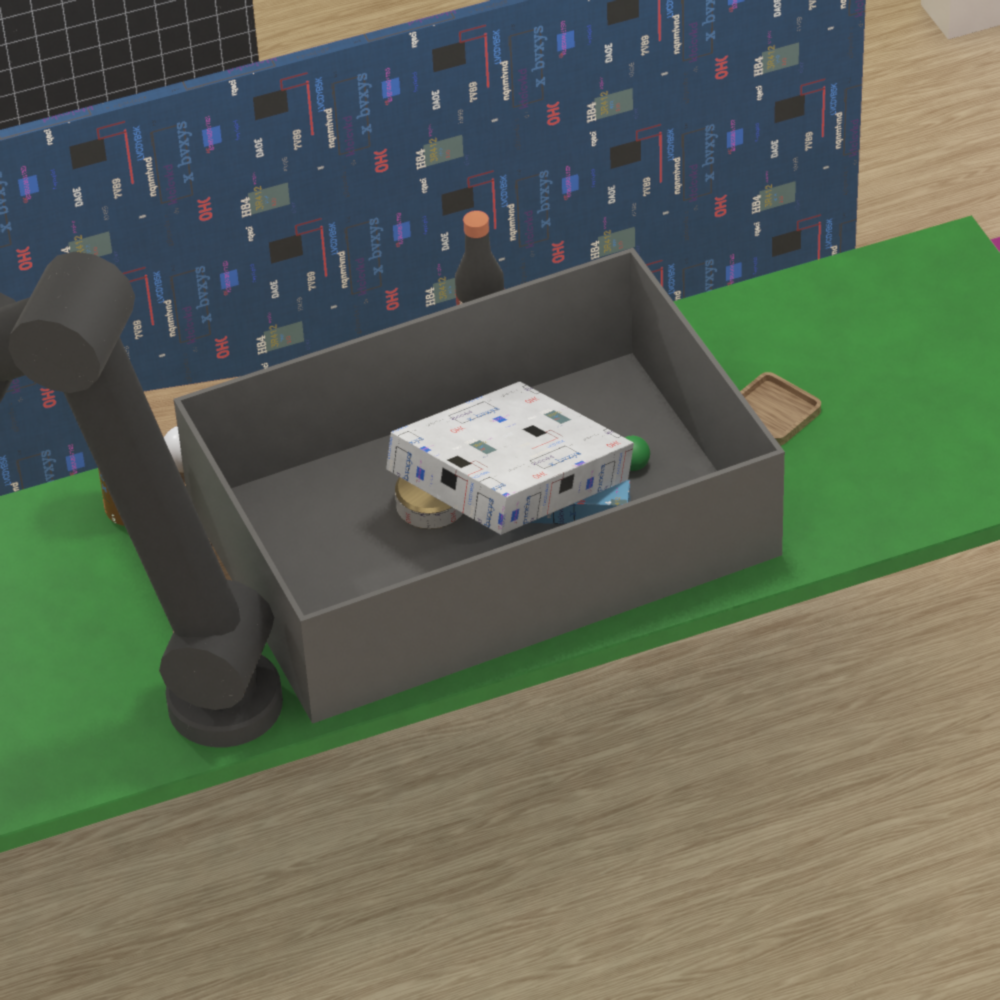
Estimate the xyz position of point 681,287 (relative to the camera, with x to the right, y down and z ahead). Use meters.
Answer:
(0.256, -0.300, 5.091)

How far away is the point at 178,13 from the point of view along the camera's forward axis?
18.092ft

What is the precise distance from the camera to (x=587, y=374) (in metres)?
4.494

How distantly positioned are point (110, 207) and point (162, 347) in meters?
0.261

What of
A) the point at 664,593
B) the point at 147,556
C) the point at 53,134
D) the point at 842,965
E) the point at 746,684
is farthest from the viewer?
the point at 746,684

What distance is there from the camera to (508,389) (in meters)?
4.361

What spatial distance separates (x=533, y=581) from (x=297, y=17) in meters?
2.637

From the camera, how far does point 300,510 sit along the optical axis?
4.344 meters

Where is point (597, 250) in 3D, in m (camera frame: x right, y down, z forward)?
(0.134, -0.344, 4.982)

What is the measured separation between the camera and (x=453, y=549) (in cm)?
428.7

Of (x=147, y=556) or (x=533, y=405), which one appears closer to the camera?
(x=147, y=556)

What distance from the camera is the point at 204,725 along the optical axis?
159.98 inches

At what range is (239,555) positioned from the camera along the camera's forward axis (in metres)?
4.182

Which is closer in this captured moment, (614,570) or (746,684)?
(614,570)

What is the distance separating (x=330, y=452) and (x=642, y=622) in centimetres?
47.2

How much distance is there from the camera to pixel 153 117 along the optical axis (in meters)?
4.544

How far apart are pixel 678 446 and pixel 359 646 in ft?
1.833
